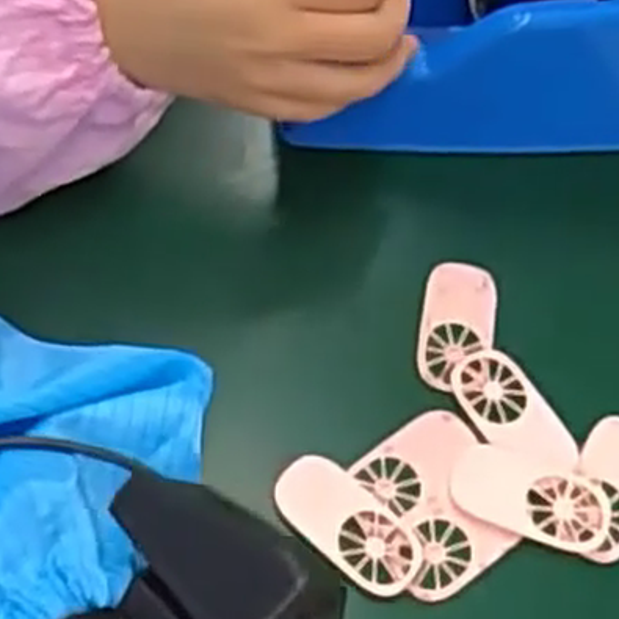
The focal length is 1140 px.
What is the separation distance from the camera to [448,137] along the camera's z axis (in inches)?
19.89

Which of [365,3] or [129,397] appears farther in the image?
[365,3]

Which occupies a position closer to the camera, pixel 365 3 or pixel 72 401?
pixel 72 401

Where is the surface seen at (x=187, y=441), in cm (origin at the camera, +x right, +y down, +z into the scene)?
(-4.0, 4.2, 36.8)

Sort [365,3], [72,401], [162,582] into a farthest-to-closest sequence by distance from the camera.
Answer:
[365,3]
[72,401]
[162,582]

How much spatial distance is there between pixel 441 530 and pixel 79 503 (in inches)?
6.24

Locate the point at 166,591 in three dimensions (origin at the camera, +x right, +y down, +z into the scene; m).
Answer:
(-0.037, 0.073, 0.299)

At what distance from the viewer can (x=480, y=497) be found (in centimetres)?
43.7

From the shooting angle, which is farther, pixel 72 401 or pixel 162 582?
pixel 72 401

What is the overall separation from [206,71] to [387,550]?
0.617 ft

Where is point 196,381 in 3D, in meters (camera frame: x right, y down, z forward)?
(-0.038, 0.024, 0.381)

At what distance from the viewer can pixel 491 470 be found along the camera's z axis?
0.442 m

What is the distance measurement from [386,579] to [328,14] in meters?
0.204

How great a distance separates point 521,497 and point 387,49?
174 millimetres

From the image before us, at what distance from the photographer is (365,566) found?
421 millimetres

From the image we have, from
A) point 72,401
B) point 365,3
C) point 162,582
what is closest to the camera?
point 162,582

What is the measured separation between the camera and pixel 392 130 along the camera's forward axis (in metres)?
0.499

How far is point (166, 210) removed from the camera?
0.526m

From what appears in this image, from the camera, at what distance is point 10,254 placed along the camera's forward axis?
1.729ft

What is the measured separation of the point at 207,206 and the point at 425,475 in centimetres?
16.2

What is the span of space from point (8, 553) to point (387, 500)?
17.3 centimetres

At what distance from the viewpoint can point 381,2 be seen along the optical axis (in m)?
0.417

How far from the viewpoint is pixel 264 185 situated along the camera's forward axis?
513mm
